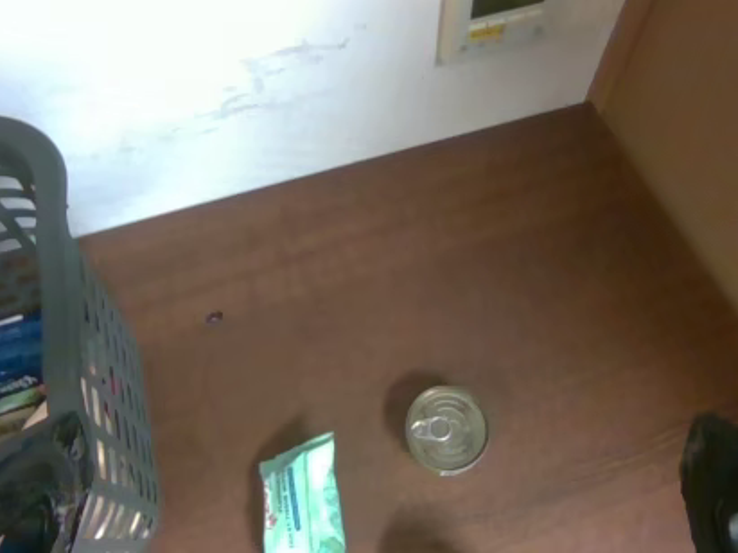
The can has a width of 3 inches.
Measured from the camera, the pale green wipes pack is 19 inches away.
